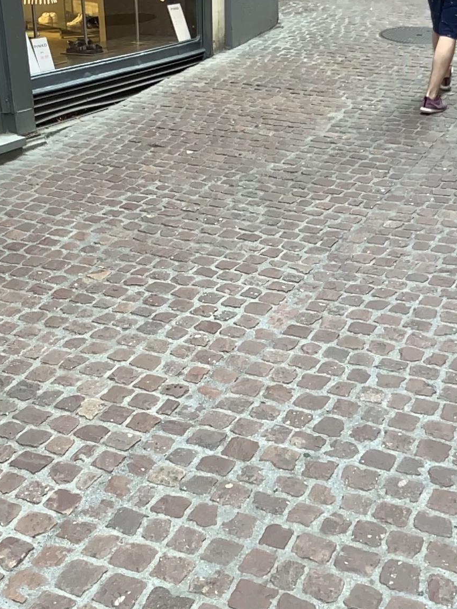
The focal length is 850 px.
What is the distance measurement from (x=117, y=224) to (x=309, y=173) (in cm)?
122

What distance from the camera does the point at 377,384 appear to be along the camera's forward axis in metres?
2.85

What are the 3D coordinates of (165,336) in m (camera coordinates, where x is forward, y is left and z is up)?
(3.21, 0.24, -0.12)

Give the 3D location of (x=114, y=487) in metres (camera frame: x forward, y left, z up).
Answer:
(2.44, 0.33, -0.53)

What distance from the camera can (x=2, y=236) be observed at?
13.5 feet

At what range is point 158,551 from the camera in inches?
86.2

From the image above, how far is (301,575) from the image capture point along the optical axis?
6.83ft

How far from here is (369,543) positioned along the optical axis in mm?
2167

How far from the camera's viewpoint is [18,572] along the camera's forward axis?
7.03ft

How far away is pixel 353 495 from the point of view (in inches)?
92.2

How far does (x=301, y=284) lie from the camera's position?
3.57m

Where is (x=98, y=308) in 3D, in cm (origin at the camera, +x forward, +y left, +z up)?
(343, 52, -2)

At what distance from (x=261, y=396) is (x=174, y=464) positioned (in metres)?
0.44

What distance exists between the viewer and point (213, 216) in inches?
168
